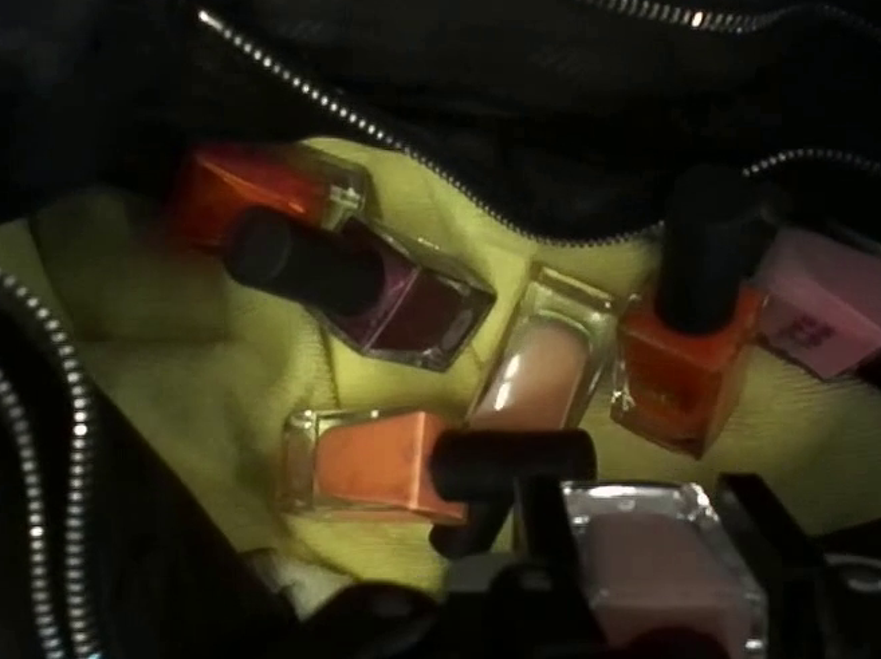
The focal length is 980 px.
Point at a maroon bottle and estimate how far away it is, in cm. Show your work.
Location: (402, 303)
Edge pixels: (332, 332), (379, 228)
Size in the image = sqrt((379 - 332)**2 + (332 - 228)**2) = 114 px
True size ~ 2.6 cm
Depth = focal length * true size / size in the image = 980 * 2.6 / 114 = 22.4 cm
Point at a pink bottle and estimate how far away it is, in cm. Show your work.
Location: (832, 285)
Edge pixels: (804, 365), (845, 245)
Size in the image = sqrt((845 - 804)**2 + (365 - 245)**2) = 127 px
True size ~ 3.1 cm
Depth = focal length * true size / size in the image = 980 * 3.1 / 127 = 23.9 cm
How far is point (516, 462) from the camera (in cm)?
23.1
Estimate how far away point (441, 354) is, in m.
0.25
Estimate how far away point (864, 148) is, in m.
0.22
